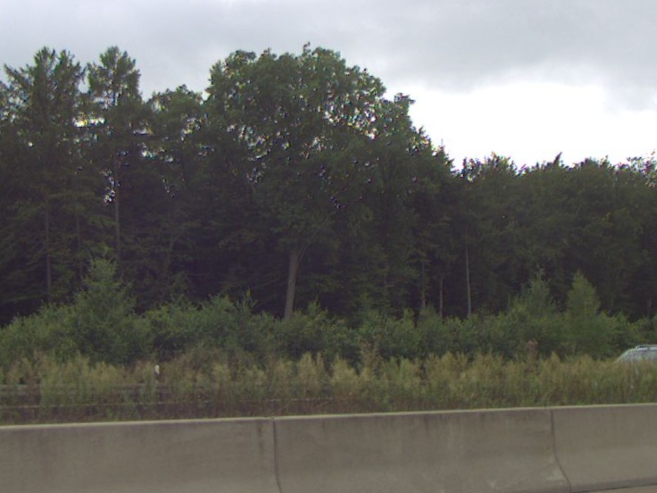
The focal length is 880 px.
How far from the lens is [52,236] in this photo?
2687 inches

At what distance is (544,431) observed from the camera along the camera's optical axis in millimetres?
9364

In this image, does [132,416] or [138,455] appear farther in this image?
[132,416]

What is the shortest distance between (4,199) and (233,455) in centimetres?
7279

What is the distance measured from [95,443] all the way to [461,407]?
3.89 meters

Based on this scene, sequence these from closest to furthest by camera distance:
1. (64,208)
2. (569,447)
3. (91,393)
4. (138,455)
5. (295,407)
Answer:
1. (138,455)
2. (91,393)
3. (295,407)
4. (569,447)
5. (64,208)

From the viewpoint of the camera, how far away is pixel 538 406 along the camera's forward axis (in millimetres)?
9333

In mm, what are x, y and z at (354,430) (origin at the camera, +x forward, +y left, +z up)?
(7671, -217, -1524)

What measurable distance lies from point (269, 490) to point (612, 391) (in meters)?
5.40

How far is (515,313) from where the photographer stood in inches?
2676

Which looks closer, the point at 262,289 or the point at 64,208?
the point at 64,208

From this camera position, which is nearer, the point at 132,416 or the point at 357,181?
the point at 132,416

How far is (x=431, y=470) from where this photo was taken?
813cm

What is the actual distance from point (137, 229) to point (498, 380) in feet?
231

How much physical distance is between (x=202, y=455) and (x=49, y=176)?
2667 inches

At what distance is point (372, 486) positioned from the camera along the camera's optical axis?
754 cm

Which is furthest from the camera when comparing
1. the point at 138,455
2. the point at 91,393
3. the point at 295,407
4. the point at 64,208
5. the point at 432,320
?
the point at 64,208

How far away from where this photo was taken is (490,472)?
337 inches

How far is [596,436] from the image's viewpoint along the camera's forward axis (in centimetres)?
988

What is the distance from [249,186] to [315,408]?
70823 mm

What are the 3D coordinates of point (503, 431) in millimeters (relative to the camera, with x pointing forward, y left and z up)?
(8908, -1664, -1744)

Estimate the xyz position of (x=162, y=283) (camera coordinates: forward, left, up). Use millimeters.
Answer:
(73799, 14033, -2927)

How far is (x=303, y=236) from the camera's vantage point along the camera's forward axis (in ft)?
253
